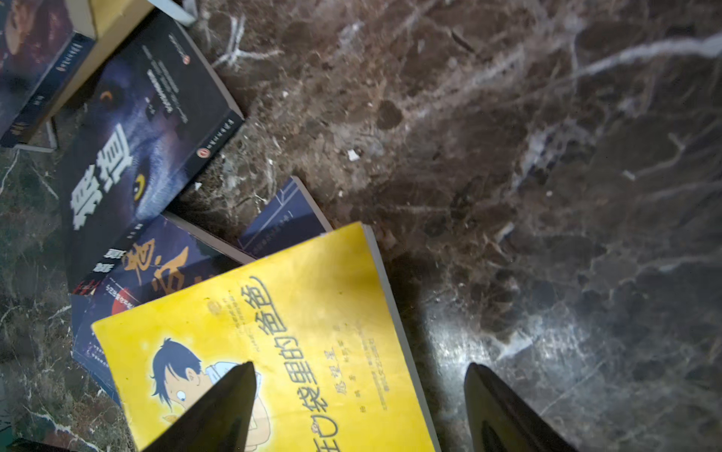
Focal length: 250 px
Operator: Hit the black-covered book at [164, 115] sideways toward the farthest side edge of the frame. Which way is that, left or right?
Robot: Right
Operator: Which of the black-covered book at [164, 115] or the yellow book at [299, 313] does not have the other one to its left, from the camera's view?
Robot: The black-covered book
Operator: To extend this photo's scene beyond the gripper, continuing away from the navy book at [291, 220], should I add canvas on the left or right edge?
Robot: Right
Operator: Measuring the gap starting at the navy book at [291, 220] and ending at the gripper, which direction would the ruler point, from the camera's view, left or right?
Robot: Right
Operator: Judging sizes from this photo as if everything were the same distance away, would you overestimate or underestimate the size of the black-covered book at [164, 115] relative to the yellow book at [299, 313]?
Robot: Underestimate
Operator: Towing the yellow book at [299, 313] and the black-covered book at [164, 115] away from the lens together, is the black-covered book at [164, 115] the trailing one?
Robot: No
